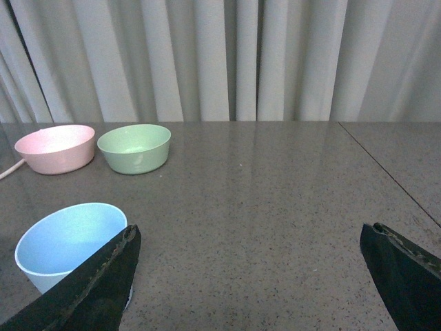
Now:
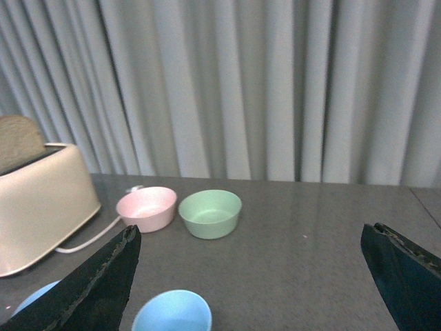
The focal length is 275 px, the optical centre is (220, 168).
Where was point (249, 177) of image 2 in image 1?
[181, 119]
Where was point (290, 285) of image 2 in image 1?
[226, 206]
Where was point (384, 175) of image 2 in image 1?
[316, 112]
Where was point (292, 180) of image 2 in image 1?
[227, 120]
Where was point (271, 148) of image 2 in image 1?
[203, 84]
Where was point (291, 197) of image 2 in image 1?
[226, 134]
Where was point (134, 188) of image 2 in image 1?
[41, 129]
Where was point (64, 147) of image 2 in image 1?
out of view
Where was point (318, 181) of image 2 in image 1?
[254, 119]
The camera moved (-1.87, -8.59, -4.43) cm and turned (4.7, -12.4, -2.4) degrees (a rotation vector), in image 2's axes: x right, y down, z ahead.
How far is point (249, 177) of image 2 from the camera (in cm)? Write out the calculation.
In image 1: (181, 119)
Lens distortion: small
Without the rotation = (181, 119) rotated by (-4.7, 12.4, 2.4) degrees = (243, 142)
Shift in y = 142 - 177 = -35 px
Pixels from centre = 142 - 168 = -26 px
Depth = (focal length * move down - pixels from centre * move ahead) / shift = (275 * (-8.59) - (-26) * (-4.43)) / (-35) = (-2362.25 - 115.18) / (-35) = -2477.43 / (-35) = 70.8 cm
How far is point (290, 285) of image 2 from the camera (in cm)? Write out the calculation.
In image 1: (226, 206)
Lens distortion: small
Without the rotation = (226, 206) rotated by (-4.7, 12.4, 2.4) degrees = (285, 232)
Shift in y = 232 - 285 = -53 px
Pixels from centre = 232 - 168 = 64 px
Depth = (focal length * move down - pixels from centre * move ahead) / shift = (275 * (-8.59) - 64 * (-4.43)) / (-53) = (-2362.25 - (-283.52)) / (-53) = -2078.73 / (-53) = 39.2 cm
